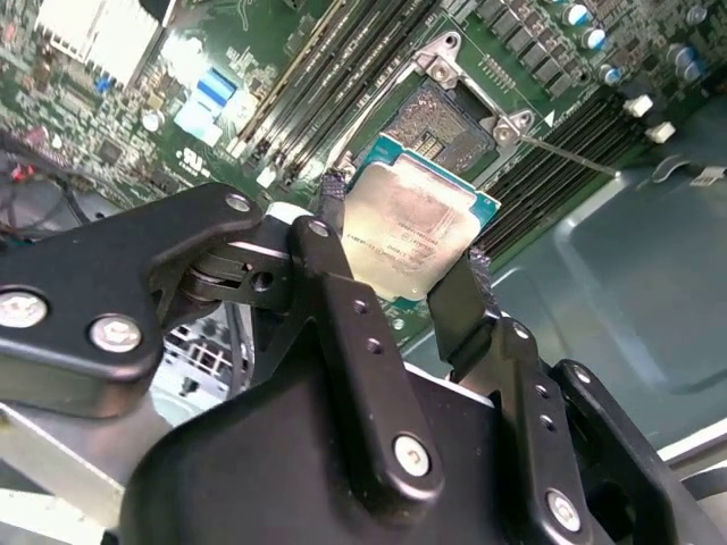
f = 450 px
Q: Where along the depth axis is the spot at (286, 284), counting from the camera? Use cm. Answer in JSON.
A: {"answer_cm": 10.7}
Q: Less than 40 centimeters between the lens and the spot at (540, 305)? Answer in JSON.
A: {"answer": true}
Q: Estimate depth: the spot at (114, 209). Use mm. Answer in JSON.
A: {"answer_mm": 278}
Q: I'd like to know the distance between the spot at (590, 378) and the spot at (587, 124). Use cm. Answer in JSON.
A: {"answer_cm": 16.8}
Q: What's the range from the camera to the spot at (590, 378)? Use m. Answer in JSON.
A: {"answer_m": 0.114}
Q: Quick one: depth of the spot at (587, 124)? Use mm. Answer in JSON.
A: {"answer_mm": 232}
